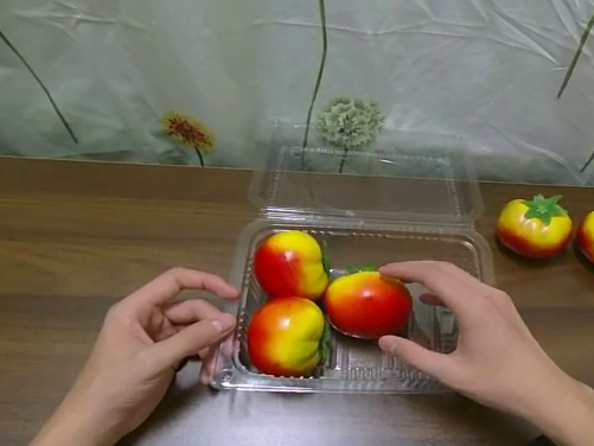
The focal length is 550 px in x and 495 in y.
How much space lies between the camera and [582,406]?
1.133 ft

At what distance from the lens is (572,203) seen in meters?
0.67

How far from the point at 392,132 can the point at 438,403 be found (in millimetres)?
346

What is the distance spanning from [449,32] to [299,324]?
34.5 centimetres

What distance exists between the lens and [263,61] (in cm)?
58.8

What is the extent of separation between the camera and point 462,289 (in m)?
0.40

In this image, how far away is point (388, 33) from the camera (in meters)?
0.55

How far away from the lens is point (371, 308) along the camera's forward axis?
454mm

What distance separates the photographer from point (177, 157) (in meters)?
0.72

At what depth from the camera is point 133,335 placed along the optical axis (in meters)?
0.44

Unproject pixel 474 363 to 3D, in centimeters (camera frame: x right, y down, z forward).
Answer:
(12.5, 11.1, 37.4)

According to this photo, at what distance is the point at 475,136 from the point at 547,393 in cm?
37.5

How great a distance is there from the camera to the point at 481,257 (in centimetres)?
48.5

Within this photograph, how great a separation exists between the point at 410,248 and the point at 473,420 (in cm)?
18.1

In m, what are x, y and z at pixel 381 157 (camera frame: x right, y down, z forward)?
(0.101, -0.088, 0.665)

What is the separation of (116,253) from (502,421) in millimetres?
395

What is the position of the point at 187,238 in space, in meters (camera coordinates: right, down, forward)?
(-0.102, 0.017, 0.577)
